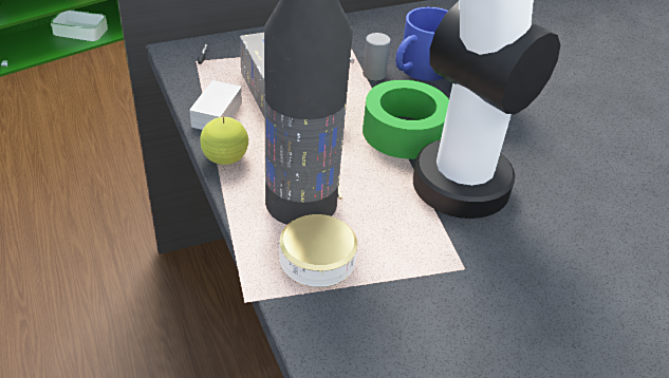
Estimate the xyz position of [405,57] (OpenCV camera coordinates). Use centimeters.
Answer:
(10.7, -20.0, 106.9)

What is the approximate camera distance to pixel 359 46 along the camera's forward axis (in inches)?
44.63

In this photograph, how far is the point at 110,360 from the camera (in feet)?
4.74

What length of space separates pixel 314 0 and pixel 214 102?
1.087 feet

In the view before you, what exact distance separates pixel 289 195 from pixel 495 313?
0.26 meters

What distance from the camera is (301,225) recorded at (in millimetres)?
769

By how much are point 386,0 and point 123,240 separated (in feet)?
2.79

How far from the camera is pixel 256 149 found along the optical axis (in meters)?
0.92

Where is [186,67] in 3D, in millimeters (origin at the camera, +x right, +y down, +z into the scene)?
(-226, -186, 1060)

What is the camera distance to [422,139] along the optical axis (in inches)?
35.68

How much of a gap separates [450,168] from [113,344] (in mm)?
957

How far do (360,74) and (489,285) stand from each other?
434 millimetres

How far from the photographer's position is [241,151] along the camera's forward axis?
34.24 inches

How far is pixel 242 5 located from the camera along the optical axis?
1.34 meters

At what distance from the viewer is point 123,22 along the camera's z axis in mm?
1268

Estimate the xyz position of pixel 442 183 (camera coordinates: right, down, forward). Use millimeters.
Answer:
(128, -7, 837)

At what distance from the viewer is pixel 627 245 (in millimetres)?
829

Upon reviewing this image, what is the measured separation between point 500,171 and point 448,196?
0.08 meters
